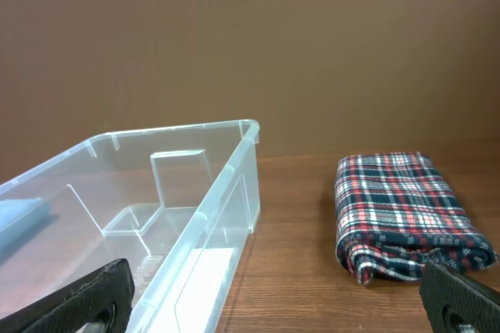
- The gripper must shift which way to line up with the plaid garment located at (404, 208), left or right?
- Confirmed: right.
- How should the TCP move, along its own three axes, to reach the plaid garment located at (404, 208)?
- It's 5.4 inches right, 4.6 inches down and 8.7 inches forward in the gripper's frame.
